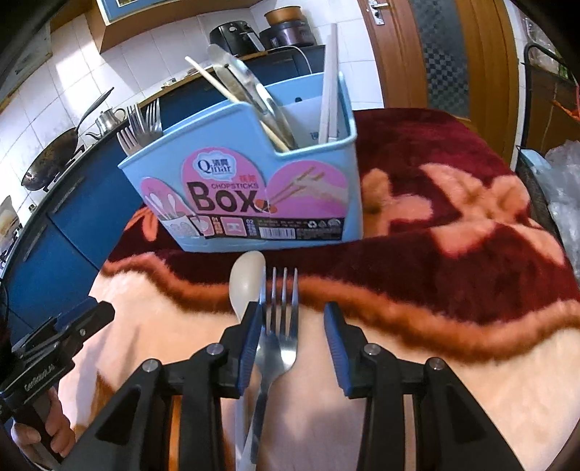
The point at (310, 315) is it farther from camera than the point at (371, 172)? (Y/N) N
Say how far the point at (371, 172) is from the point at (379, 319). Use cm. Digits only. 15.2
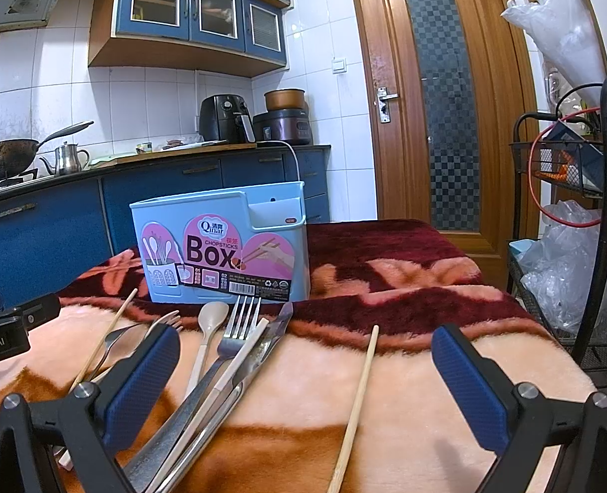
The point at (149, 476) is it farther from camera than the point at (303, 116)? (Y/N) N
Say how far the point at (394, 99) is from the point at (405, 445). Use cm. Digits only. 147.9
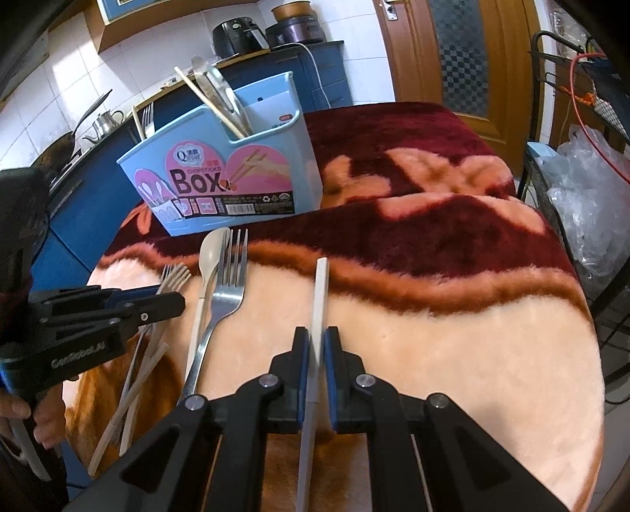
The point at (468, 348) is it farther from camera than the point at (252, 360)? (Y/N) N
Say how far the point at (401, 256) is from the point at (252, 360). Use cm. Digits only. 10.8
